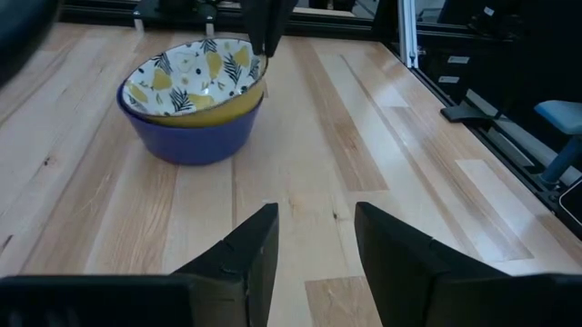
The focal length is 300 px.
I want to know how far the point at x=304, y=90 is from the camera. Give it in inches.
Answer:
I'd say 14.7 inches.
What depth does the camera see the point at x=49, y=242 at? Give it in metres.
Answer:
0.184 metres.
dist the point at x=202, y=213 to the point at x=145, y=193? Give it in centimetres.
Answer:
The distance is about 4.8 centimetres.
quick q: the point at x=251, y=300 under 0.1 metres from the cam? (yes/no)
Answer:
Yes
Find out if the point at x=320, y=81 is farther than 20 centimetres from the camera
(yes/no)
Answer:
Yes
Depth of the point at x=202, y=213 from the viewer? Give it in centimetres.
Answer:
That's 21.5 centimetres.
